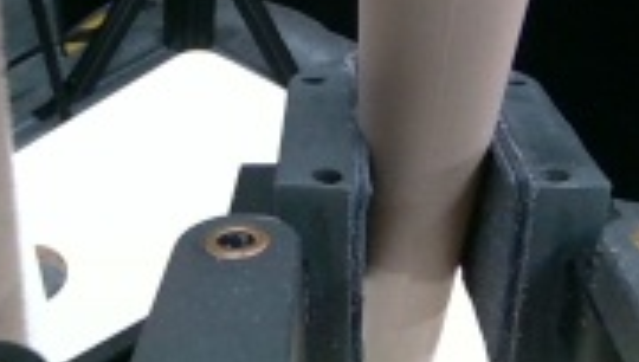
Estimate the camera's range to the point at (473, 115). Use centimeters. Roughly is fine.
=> 9 cm or so.
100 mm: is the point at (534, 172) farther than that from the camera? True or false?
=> False
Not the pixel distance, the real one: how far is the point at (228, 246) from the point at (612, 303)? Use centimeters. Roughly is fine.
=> My estimate is 4 cm.
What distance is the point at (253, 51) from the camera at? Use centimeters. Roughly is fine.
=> Roughly 173 cm from the viewpoint.
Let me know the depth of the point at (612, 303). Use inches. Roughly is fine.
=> I'd estimate 3 in.
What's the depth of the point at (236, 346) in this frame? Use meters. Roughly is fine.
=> 0.06 m.
